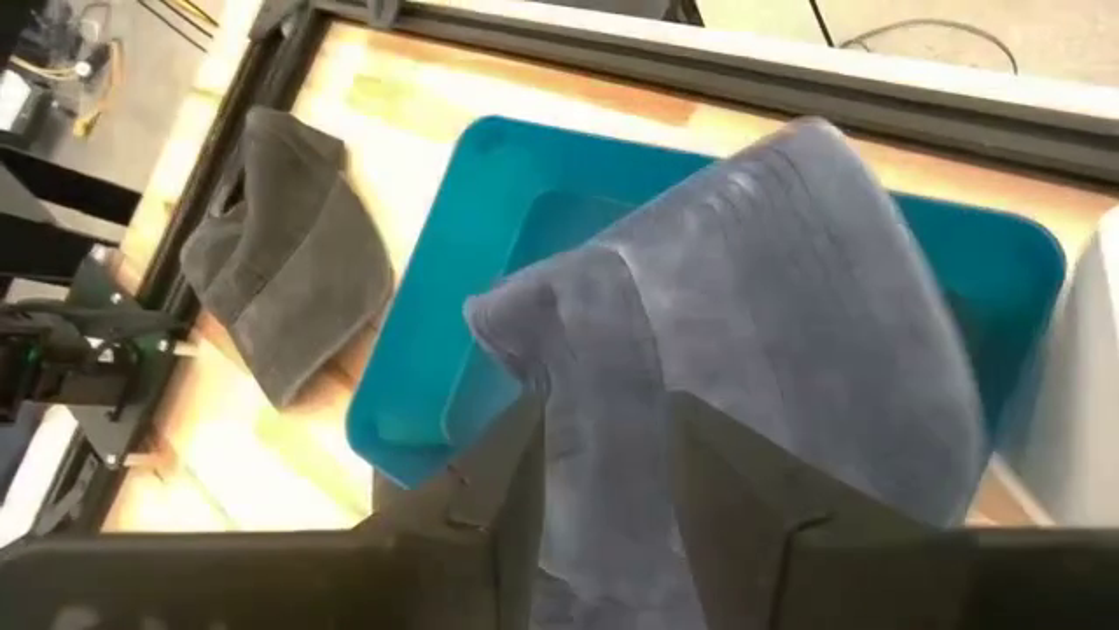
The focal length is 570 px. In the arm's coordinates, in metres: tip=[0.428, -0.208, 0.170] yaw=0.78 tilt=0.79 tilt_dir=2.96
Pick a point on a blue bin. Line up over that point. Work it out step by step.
Blue bin: pixel (420, 394)
Going straight down, the gripper lands at: (772, 447)
Error right in the image ≈ -0.181 m
Error up in the image ≈ 0.032 m
Image right, in the arm's axes = (cos(yaw), sin(yaw)) = (cos(0.78), sin(0.78)) = (0.711, 0.703)
Image up, in the arm's axes = (-sin(yaw), cos(yaw)) = (-0.703, 0.711)
Move = error right × image right + error up × image up = -0.181 × (0.711, 0.703) + 0.032 × (-0.703, 0.711) = (-0.151, -0.104) m
Goal = tip + move = (0.428, -0.208) + (-0.151, -0.104) = (0.277, -0.312) m
Distance to move = √((-0.151)² + (-0.104)²) = 0.183 m
Already lined up (within 0.02 m)? 0.183 ≥ 0.02, so no
